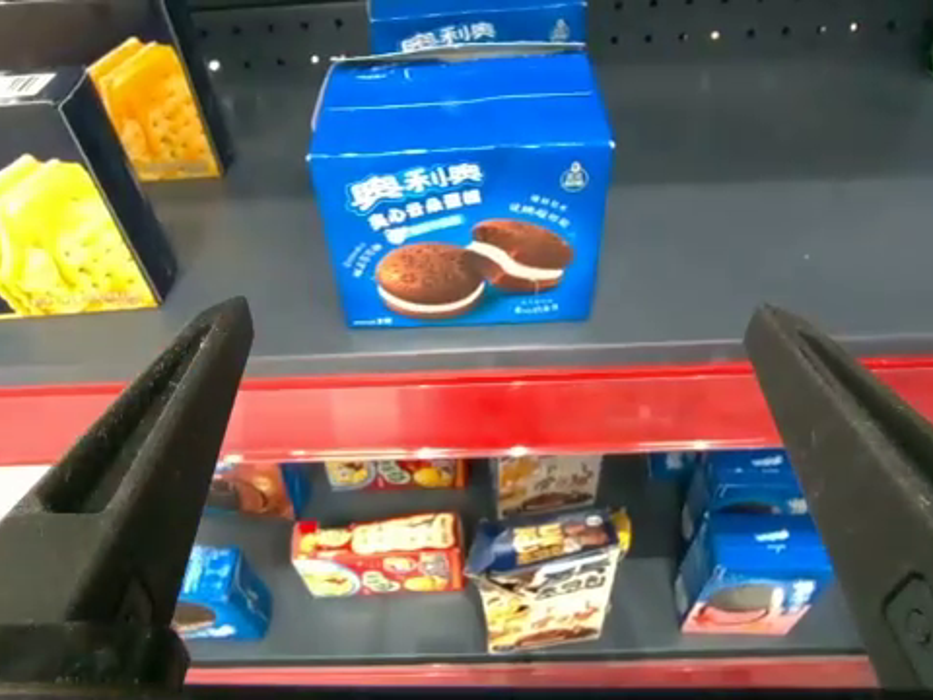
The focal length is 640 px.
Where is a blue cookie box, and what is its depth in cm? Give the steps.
Location: (442, 152)
Edge pixels: (315, 191), (608, 181)
Apparent span = √((608 − 315)² + (191 − 181)²) = 293 px
Physical span ≈ 10.2 cm
Depth = focal length × physical span / apparent span = 640 × 10.2 / 293 = 22.3 cm
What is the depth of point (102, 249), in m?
0.262
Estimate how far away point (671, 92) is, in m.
0.386
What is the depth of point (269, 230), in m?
0.319
